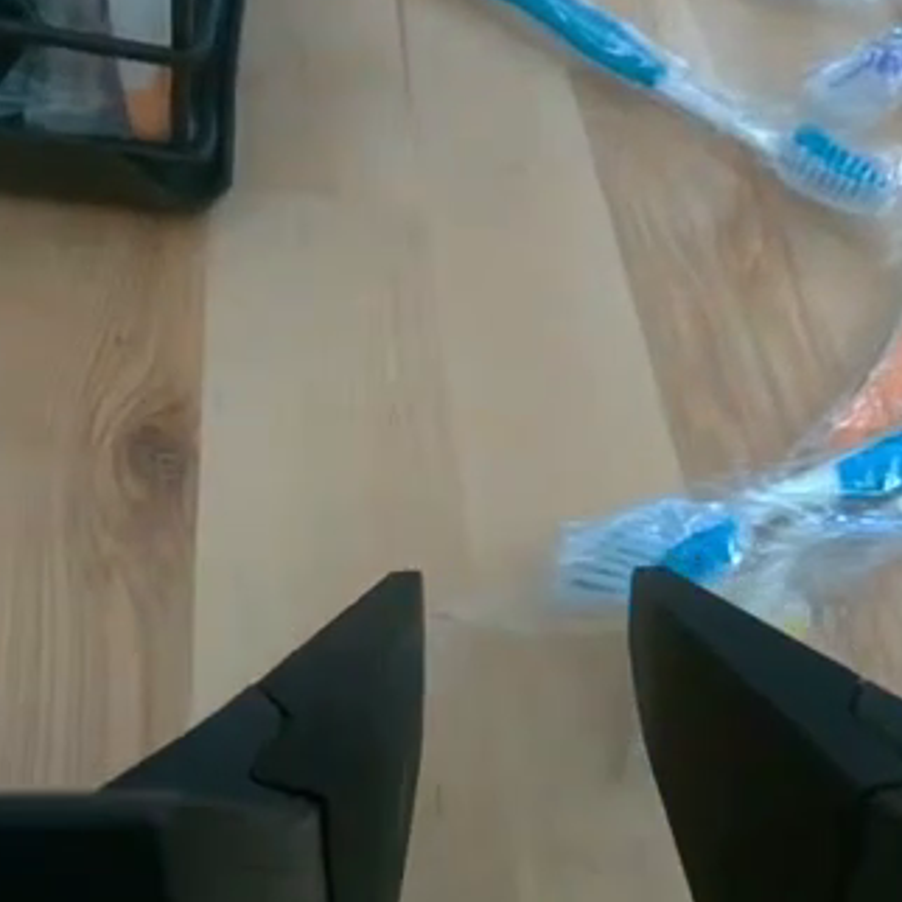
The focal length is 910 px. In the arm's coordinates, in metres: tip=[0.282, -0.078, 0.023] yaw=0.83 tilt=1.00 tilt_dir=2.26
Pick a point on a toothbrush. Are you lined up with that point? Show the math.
Toothbrush: at (861, 183)
Spot straight below the gripper: (471, 706)
Error right in the picture ~ 0.091 m
Error up in the picture ~ 0.128 m
Picture right, in the arm's axes = (cos(yaw), sin(yaw)) = (cos(0.83), sin(0.83)) = (0.675, 0.738)
Picture up, in the arm's axes = (-sin(yaw), cos(yaw)) = (-0.738, 0.675)
Move = error right * picture right + error up * picture up = 0.091 * (0.675, 0.738) + 0.128 * (-0.738, 0.675) = (-0.033, 0.154) m
Target = tip + move = (0.282, -0.078) + (-0.033, 0.154) = (0.249, 0.076) m
Distance to move = sqrt((-0.033)**2 + 0.154**2) = 0.157 m
Lined up (within 0.02 m)? 0.157 >= 0.02, so no
